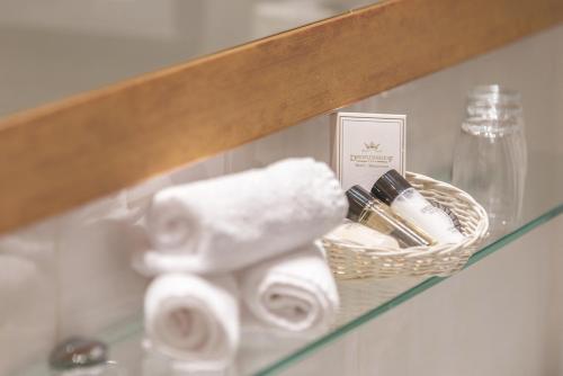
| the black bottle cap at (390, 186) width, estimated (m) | 0.03 |
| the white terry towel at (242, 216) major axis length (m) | 0.15 |
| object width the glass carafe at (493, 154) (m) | 0.06 |
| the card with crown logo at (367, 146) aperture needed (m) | 0.07 |
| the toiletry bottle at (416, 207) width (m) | 0.02 |
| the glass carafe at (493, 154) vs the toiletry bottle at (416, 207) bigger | glass carafe |
